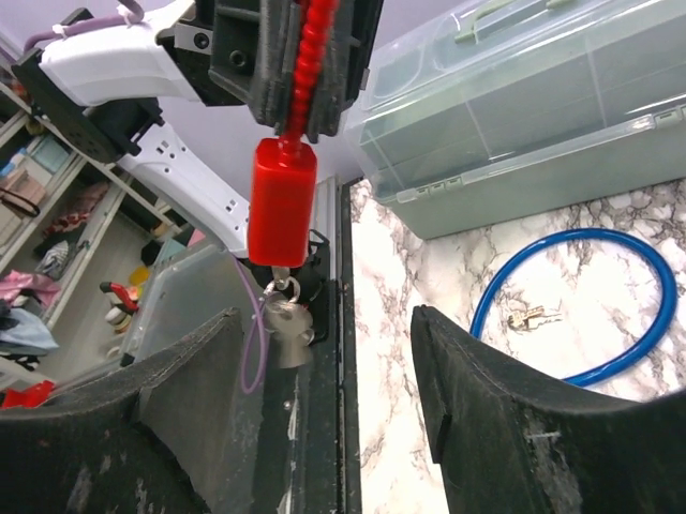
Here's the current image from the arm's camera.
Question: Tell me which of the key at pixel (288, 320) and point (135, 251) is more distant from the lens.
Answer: point (135, 251)

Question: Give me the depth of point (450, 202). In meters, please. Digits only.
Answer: 0.52

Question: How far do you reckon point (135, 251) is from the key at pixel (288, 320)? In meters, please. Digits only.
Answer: 2.75

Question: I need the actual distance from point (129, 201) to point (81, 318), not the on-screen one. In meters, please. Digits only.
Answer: 0.88

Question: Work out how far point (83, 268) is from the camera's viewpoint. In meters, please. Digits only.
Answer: 2.19

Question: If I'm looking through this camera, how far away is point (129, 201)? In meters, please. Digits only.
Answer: 2.88

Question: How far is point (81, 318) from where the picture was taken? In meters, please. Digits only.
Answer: 2.40

